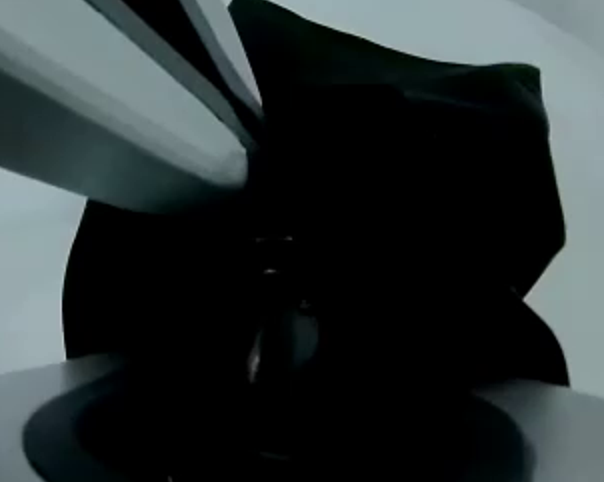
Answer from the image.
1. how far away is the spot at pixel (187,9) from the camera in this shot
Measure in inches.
Around 1.9 in
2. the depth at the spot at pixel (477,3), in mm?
Around 261 mm
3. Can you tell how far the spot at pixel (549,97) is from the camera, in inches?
Around 7.8 in
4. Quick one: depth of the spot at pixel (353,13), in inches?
Around 9.4 in
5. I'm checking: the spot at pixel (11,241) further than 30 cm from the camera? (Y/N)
N
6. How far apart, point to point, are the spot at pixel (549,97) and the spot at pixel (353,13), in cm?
Around 19.3 cm
